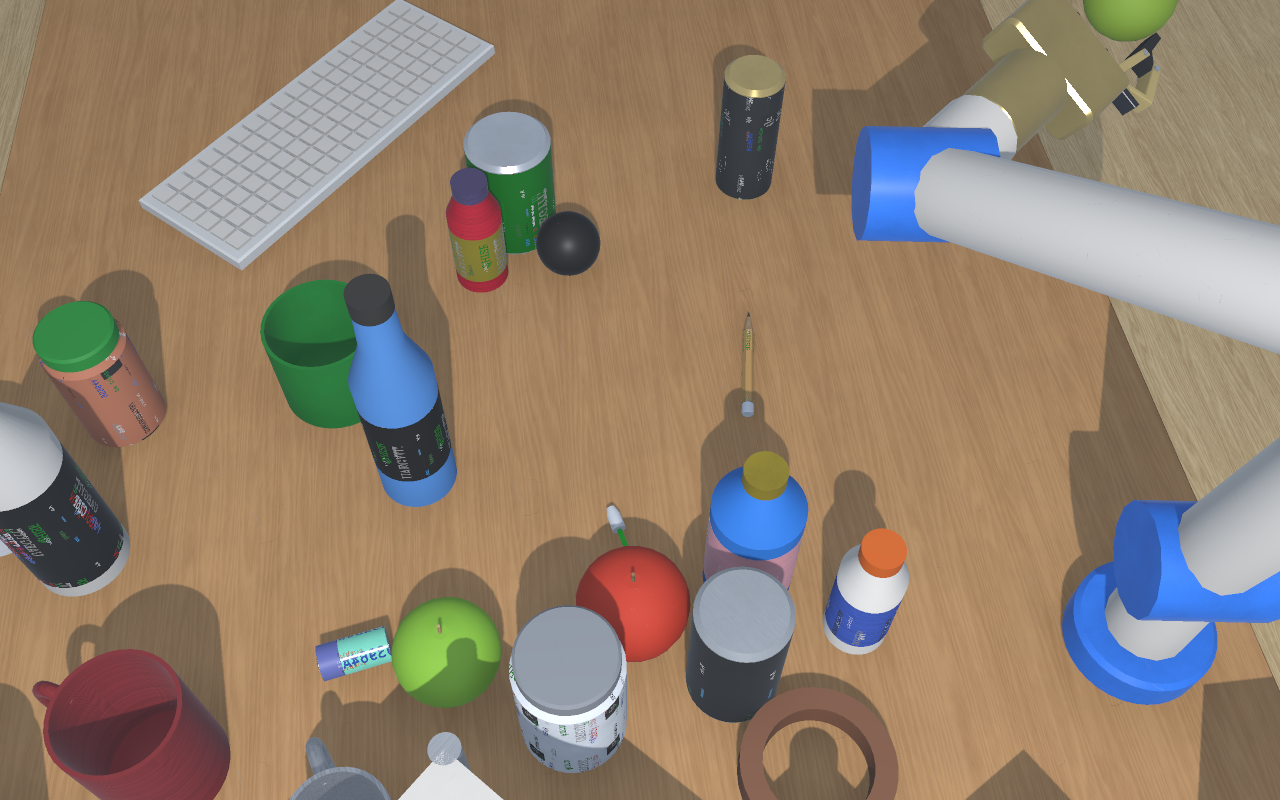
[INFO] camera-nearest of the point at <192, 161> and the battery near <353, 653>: battery near <353, 653>
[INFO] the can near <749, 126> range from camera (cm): 104.5
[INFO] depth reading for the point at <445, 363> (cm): 101.9
